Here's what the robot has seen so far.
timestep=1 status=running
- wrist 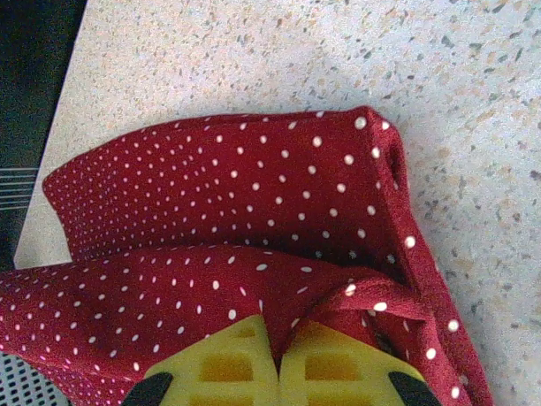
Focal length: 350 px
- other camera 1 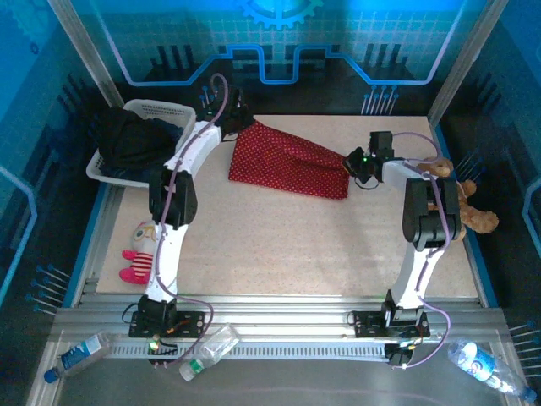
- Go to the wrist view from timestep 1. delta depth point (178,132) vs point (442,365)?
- 8.8 cm
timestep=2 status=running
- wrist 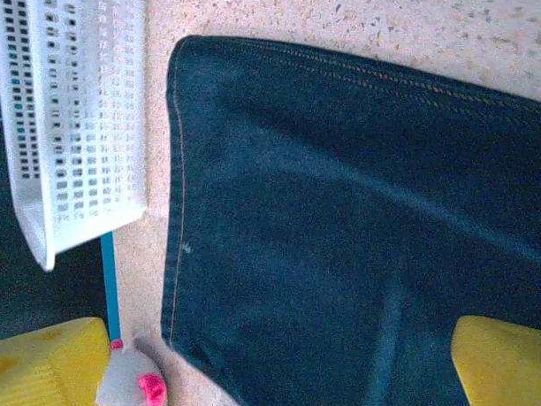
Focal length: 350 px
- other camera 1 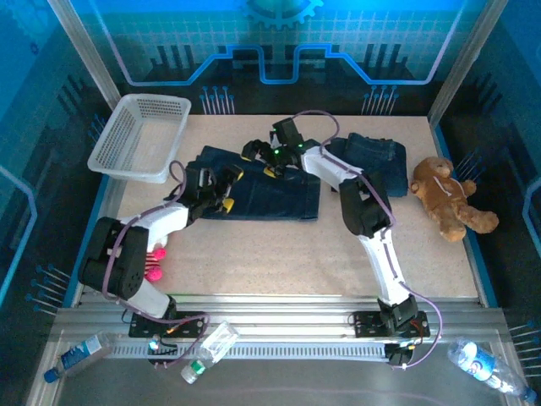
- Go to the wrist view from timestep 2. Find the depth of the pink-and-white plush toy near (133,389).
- 35.9 cm
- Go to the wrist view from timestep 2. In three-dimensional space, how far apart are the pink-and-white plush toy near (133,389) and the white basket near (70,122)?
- 27.2 cm
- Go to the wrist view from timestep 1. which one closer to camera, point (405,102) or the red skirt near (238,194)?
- point (405,102)
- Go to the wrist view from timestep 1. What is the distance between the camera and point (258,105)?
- 16.7 cm
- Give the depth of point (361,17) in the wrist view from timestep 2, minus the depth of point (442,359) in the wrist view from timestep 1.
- 6.9 cm
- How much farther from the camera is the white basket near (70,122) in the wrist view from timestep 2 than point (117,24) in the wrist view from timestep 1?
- 3.8 cm
